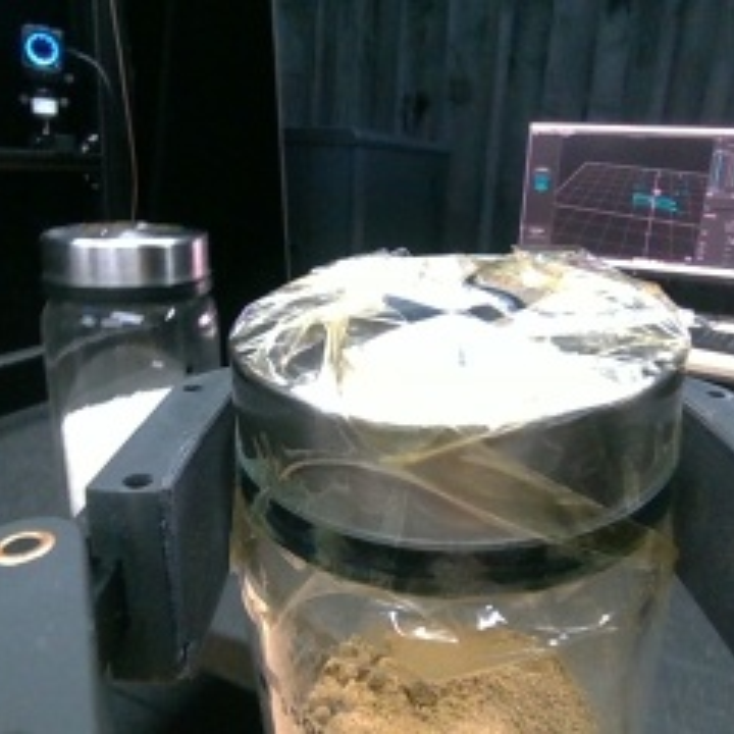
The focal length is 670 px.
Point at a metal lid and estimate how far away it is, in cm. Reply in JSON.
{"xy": [99, 252], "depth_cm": 19.4}
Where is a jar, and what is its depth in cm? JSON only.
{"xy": [129, 313], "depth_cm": 20.2}
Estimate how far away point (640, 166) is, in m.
2.130
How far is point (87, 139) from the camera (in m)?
1.382
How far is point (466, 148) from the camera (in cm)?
264.0
